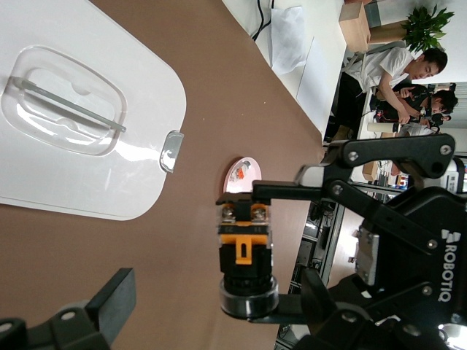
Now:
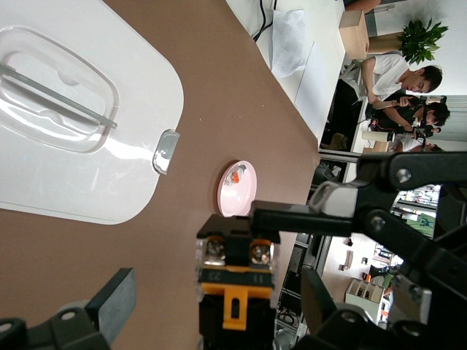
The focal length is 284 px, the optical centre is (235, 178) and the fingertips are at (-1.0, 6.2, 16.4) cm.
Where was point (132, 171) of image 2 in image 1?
[141, 171]
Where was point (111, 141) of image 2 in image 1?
[121, 143]
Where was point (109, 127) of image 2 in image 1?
[119, 131]
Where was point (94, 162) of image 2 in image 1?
[106, 163]
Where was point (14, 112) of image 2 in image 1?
[35, 122]
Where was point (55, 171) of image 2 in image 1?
[73, 173]
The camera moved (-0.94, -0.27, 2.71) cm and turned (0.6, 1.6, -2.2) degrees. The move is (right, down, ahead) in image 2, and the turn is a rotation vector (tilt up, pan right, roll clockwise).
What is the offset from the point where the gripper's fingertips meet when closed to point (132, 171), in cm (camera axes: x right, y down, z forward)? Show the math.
Match in image 1: (141, 171)
Lens distortion: small
With the camera's turn undone = (141, 171) rotated by (-0.6, -1.6, 2.2) degrees = (132, 170)
Shift in y = 170 - 171 = -1 px, too small to triangulate
Estimated depth: about 36.7 cm
Right of the camera = (x - centre x) * depth / focal length = (132 - 235) * 36.7 / 284 = -13.3 cm
Down from the camera = (y - centre y) * depth / focal length = (171 - 178) * 36.7 / 284 = -0.9 cm
Offset = (right, down, depth) - fingertips = (-13.3, -0.9, 36.7) - (-1.0, 6.2, 16.4) = (-12.3, -7.1, 20.3) cm
Would closing now pinch that exact spot? no
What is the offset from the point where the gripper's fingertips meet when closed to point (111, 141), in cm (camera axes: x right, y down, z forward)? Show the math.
Match in image 1: (121, 143)
Lens distortion: small
With the camera's turn undone = (121, 143) rotated by (-0.6, -1.6, 2.2) degrees = (113, 141)
Shift in x = 113 - 111 = 2 px, too small to triangulate
Estimated depth: about 33.8 cm
Right of the camera = (x - centre x) * depth / focal length = (111 - 235) * 33.8 / 284 = -14.8 cm
Down from the camera = (y - centre y) * depth / focal length = (141 - 178) * 33.8 / 284 = -4.4 cm
Offset = (right, down, depth) - fingertips = (-14.8, -4.4, 33.8) - (-1.0, 6.2, 16.4) = (-13.8, -10.6, 17.4) cm
Would closing now pinch that exact spot? no
